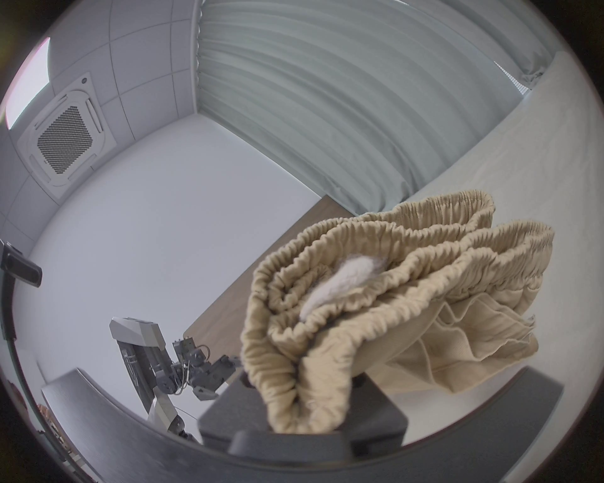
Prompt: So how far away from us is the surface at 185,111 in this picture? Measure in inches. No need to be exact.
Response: I'd say 57 in.

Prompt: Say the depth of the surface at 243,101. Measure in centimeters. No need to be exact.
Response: Roughly 117 cm from the viewpoint.

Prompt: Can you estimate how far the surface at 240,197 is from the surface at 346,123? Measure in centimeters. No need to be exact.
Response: Approximately 95 cm.

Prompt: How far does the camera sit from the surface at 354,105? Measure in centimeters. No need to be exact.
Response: Estimated at 80 cm.

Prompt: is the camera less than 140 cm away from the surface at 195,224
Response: Yes

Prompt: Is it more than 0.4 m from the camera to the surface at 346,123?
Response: Yes

